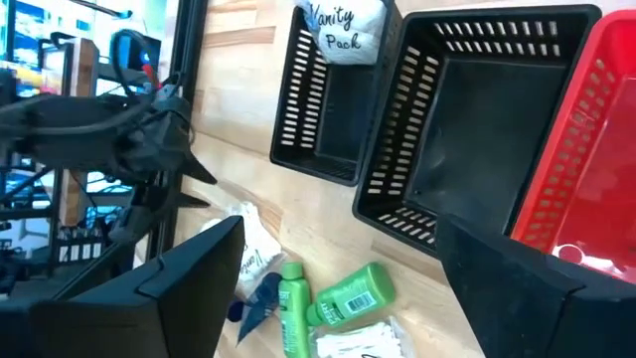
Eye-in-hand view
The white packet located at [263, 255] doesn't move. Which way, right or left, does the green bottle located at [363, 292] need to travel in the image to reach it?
left
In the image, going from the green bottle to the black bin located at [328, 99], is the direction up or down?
up
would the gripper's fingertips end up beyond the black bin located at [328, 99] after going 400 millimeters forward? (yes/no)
yes
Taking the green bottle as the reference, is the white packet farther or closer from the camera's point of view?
farther
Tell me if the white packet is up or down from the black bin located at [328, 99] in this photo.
down
